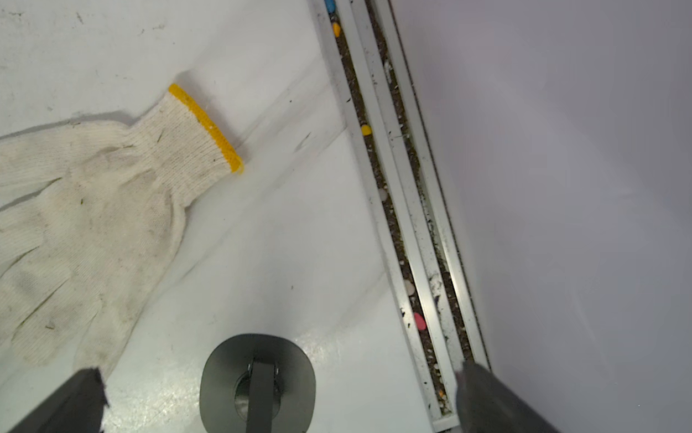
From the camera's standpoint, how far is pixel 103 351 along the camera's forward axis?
0.796ft

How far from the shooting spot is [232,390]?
26.7 centimetres

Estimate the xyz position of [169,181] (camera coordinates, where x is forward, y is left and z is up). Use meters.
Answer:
(0.235, 0.120, 0.022)

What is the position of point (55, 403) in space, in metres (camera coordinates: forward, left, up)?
(0.074, 0.063, -0.038)

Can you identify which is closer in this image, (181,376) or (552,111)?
(552,111)

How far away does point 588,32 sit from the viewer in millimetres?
160

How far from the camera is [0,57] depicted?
0.21 m

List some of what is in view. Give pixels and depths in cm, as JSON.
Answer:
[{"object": "stand", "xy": [256, 390], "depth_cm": 24.2}]

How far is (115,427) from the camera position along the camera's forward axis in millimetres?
255

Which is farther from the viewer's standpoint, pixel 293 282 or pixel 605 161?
pixel 293 282

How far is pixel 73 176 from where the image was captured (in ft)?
0.72

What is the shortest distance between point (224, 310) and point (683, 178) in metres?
0.24

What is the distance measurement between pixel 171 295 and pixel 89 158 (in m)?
0.11

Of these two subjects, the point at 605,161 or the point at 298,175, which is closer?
the point at 605,161

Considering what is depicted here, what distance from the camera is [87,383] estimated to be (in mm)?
83

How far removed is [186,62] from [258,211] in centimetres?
11.0

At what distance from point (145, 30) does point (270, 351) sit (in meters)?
0.23

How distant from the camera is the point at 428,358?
12.70 inches
